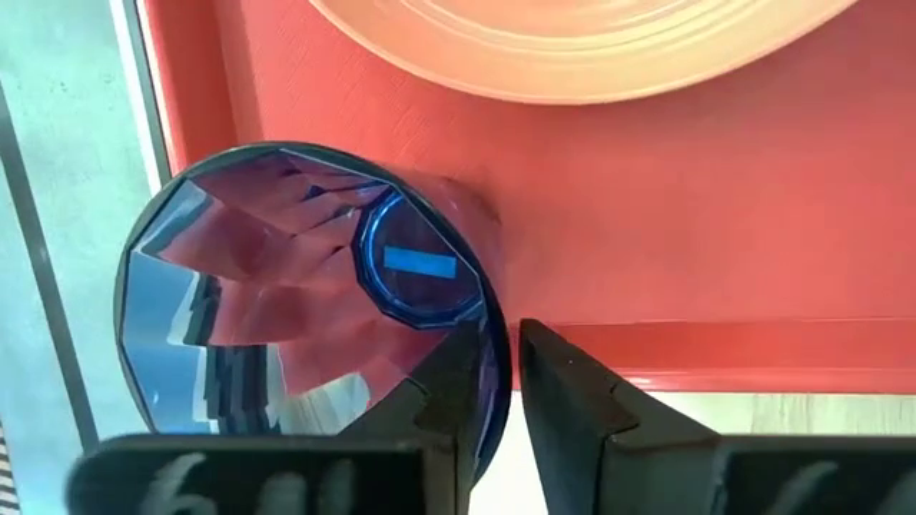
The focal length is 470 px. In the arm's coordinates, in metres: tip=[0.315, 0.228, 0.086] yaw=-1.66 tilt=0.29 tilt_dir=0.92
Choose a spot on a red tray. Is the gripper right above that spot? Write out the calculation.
Red tray: at (704, 202)
Where the gripper would land: (504, 343)
Error right in the image ≈ 0.063 m
Error up in the image ≈ 0.028 m
Image right, in the arm's axes = (cos(yaw), sin(yaw)) = (cos(-1.66), sin(-1.66)) = (-0.089, -0.996)
Image up, in the arm's axes = (-sin(yaw), cos(yaw)) = (0.996, -0.089)
Move = error right × image right + error up × image up = 0.063 × (-0.089, -0.996) + 0.028 × (0.996, -0.089) = (0.022, -0.065) m
Goal = tip + move = (0.315, 0.228) + (0.022, -0.065) = (0.337, 0.163) m
Distance to move = √(0.022² + (-0.065)²) = 0.069 m
Lined up (within 0.02 m)? 0.069 ≥ 0.02, so no
